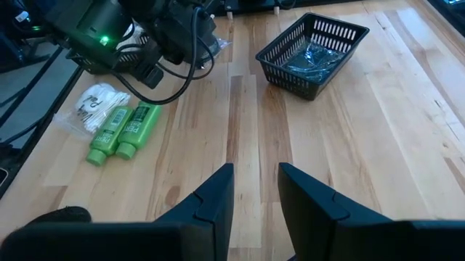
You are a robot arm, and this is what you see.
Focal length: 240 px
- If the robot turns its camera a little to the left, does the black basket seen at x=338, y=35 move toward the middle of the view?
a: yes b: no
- b
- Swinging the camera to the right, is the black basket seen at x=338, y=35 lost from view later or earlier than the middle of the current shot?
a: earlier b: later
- b
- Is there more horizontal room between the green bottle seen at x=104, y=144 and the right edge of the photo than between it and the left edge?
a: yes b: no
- a
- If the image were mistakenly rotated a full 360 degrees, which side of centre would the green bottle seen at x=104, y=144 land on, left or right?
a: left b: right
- a
